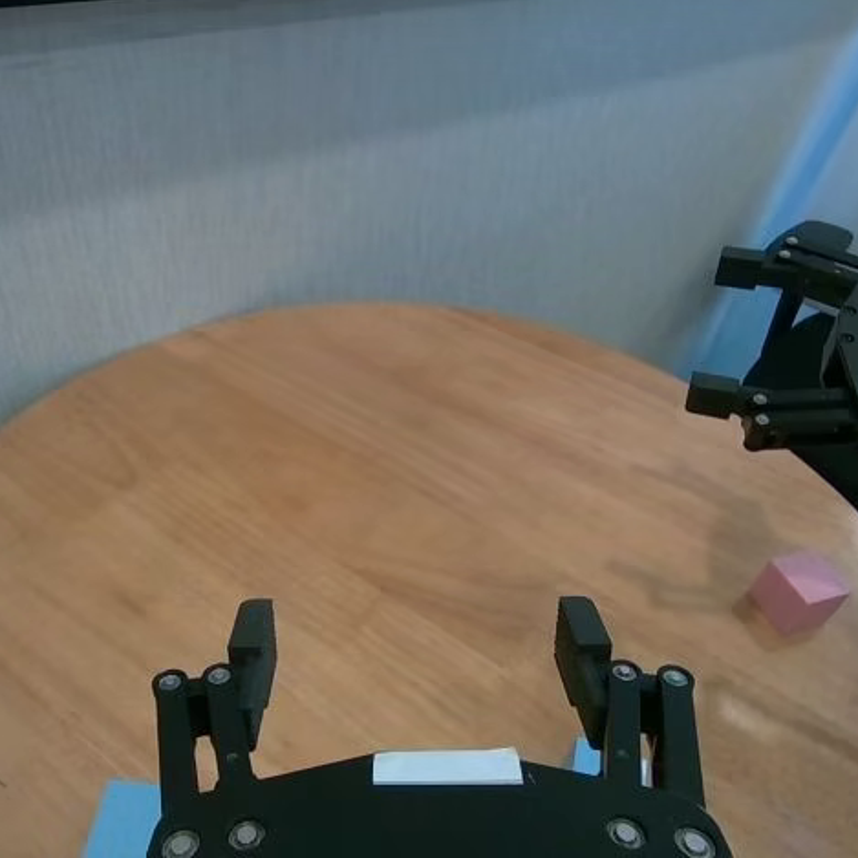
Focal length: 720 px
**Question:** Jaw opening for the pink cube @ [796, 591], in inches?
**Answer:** about 1.6 inches

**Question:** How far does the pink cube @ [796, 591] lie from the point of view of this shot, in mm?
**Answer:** about 372 millimeters

